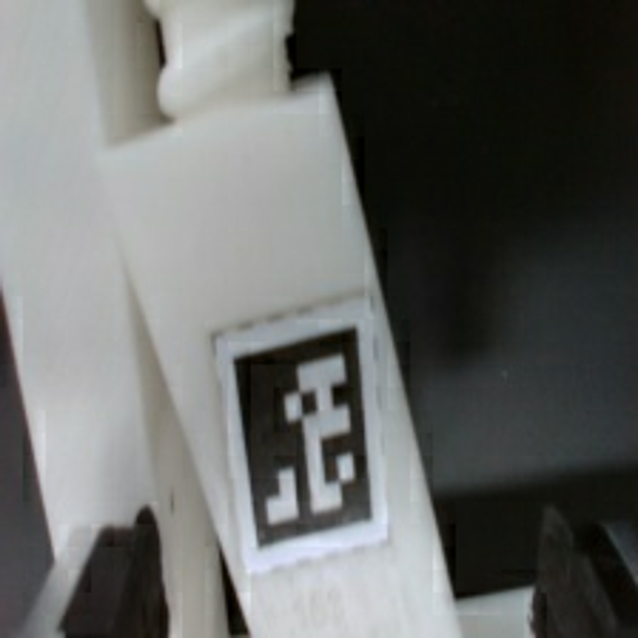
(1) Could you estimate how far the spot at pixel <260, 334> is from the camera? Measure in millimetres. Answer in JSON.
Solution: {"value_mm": 72}
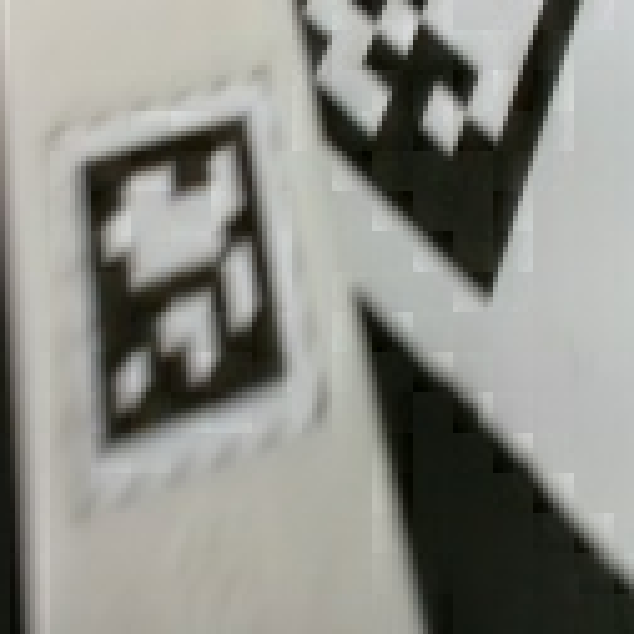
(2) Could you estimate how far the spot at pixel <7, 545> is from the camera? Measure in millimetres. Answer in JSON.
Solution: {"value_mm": 105}
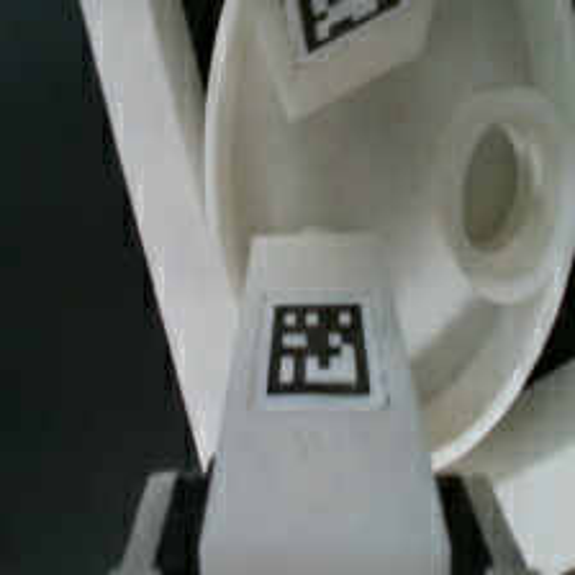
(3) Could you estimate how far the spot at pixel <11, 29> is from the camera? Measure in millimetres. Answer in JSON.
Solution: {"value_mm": 161}
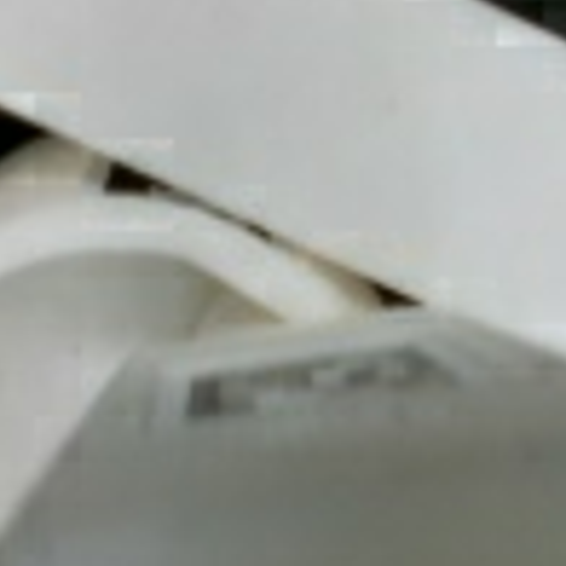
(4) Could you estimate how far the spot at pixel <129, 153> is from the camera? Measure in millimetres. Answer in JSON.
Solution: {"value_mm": 103}
